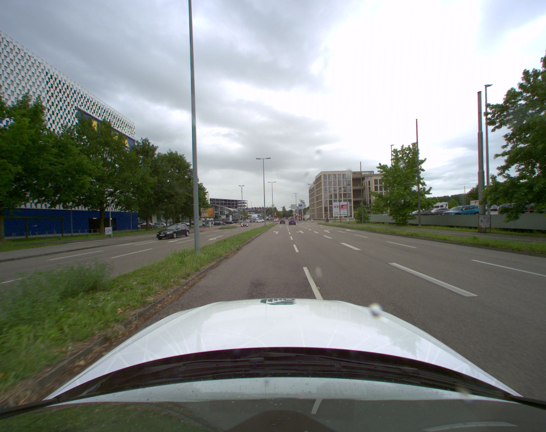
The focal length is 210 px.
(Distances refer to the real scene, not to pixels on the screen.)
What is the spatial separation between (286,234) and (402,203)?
16.1 m

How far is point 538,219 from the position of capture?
16.9 metres

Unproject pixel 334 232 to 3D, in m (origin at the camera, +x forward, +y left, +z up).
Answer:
(23.04, -6.66, -1.76)

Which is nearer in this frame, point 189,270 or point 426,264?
point 189,270

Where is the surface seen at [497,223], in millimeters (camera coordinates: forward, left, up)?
(20102, -21481, -712)

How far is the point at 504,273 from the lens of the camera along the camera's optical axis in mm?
5523

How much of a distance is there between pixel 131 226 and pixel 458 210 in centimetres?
6788

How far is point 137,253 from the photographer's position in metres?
11.1

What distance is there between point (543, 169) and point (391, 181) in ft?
50.1

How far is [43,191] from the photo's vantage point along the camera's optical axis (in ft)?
73.3

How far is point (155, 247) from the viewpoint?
45.1ft

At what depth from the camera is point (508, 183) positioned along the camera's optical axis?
1171 cm

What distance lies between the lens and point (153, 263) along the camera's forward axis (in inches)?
261

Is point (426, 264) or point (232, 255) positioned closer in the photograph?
point (426, 264)

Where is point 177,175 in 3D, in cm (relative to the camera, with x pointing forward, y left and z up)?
(4712, 2096, 879)

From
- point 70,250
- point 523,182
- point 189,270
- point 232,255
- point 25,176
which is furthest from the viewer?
point 25,176

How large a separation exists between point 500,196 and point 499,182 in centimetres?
129

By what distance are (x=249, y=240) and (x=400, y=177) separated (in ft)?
73.7

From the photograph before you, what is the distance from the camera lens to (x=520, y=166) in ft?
40.3

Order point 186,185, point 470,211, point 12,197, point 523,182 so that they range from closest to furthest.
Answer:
point 523,182, point 12,197, point 470,211, point 186,185

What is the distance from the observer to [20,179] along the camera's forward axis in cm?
1962

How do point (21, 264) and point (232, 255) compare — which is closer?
point (232, 255)

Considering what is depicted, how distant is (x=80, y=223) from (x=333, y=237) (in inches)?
1916
